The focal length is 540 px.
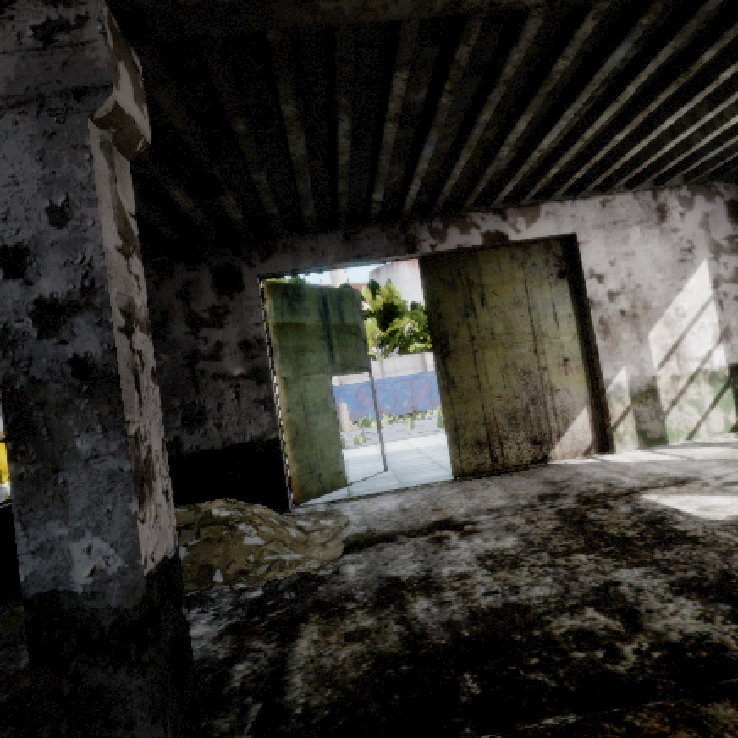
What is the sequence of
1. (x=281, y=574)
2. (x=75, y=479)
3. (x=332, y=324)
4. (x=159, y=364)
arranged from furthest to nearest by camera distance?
(x=332, y=324), (x=159, y=364), (x=281, y=574), (x=75, y=479)

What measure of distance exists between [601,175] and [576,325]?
2584mm

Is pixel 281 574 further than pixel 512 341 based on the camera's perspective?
No

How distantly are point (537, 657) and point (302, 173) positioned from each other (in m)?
5.67

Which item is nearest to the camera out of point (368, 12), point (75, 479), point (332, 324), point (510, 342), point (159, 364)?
point (75, 479)

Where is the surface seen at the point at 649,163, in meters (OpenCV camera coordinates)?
(4.33, -3.17, 8.06)

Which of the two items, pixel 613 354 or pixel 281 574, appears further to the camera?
pixel 613 354

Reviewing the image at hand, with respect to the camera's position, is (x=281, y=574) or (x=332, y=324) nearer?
(x=281, y=574)

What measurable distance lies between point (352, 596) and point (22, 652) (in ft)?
9.26

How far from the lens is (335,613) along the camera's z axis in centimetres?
445

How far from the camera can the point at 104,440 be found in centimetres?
265

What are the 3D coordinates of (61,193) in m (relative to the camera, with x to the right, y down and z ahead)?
(-1.50, -0.86, 2.69)

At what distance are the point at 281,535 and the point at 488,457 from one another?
4.17 metres

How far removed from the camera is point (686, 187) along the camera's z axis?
9423mm

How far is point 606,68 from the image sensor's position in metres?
5.16

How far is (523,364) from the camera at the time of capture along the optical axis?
9417 millimetres

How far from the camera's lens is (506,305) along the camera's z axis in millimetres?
9447

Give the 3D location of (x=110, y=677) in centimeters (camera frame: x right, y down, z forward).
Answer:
(-118, 142, 261)

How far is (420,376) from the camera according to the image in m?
29.2

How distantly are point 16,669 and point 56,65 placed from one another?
4.42 m

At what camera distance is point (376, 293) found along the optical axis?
3952 cm

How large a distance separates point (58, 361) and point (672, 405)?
946cm

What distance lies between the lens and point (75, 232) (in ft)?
8.83
